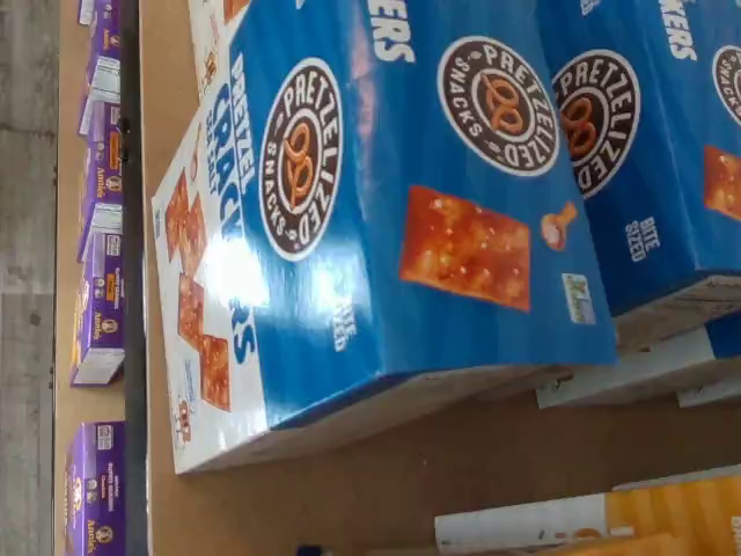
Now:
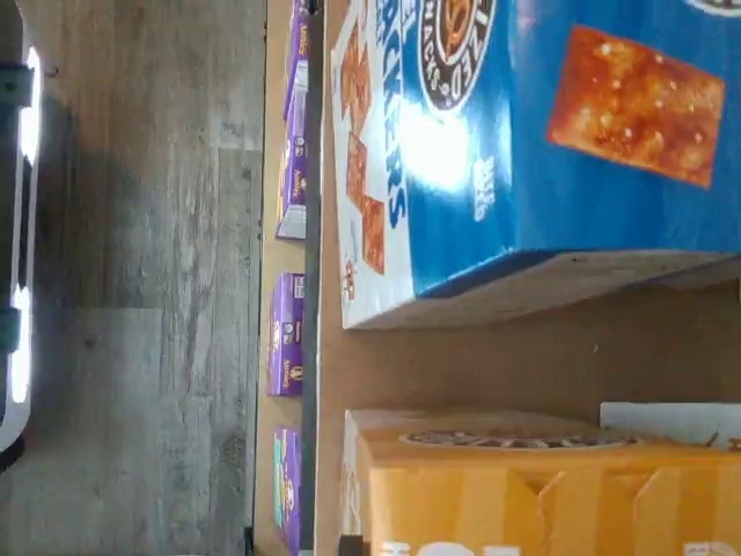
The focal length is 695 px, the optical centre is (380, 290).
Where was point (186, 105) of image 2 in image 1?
out of view
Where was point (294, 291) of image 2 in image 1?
[97, 442]
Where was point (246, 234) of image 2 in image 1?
[34, 384]
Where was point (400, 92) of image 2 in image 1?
[241, 236]
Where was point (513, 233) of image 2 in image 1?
[378, 359]
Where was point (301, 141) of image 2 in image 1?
[101, 283]
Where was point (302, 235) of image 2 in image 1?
[106, 380]
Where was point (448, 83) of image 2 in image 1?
[295, 230]
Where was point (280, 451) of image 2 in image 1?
out of view
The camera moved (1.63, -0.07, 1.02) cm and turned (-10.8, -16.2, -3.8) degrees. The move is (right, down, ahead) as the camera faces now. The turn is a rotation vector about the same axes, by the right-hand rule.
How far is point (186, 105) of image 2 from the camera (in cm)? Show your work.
In image 1: out of view, so can't triangulate
Estimated depth: about 106.9 cm
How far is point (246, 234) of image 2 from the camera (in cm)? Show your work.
In image 1: (34, 384)
Lens distortion: small
Corrected for the turn = (34, 384) rotated by (10.8, 16.2, 3.8) degrees = (255, 234)
Disparity in x = 255 - 246 = 9 px, too small to triangulate
Estimated depth: about 105.9 cm
